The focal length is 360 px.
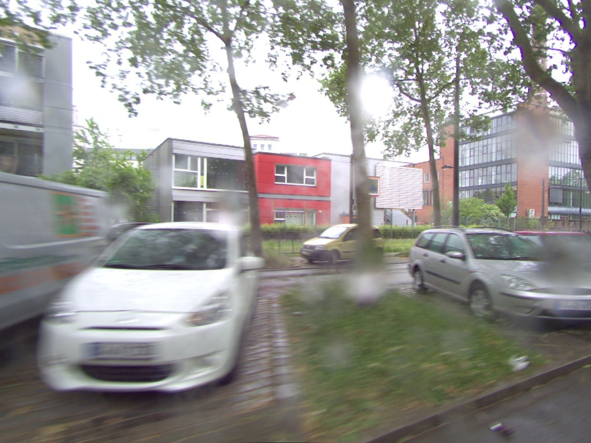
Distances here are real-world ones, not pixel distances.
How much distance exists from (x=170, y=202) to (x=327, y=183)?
13.5 m

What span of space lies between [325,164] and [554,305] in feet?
91.5

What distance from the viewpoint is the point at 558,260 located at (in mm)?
5160

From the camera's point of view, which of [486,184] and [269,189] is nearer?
[269,189]

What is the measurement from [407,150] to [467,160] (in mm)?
40276

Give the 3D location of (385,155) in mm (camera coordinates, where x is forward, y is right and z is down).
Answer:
(23599, 5737, -4071)

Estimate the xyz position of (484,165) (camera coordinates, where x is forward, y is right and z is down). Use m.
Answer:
(55.02, 28.06, -7.96)

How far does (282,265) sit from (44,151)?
17.1 metres

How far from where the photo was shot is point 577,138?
35.3ft

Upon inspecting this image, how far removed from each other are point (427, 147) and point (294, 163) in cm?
1421

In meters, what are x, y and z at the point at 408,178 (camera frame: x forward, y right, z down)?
(36.98, 11.36, -4.11)

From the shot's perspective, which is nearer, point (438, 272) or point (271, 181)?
point (438, 272)

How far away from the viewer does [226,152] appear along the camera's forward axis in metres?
30.0

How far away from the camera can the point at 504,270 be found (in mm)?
5804

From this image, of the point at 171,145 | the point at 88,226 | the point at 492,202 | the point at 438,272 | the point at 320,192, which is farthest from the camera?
the point at 492,202

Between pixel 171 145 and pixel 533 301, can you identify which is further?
pixel 171 145

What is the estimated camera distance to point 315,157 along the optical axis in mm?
31817

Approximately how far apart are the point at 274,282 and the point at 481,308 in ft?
25.4

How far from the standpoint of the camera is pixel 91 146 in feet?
99.7

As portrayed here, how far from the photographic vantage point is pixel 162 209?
28.1 meters

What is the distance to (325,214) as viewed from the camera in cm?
3226

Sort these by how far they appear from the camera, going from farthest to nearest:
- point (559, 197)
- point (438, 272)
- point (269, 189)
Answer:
point (559, 197)
point (269, 189)
point (438, 272)

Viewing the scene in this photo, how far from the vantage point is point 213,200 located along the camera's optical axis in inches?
1157
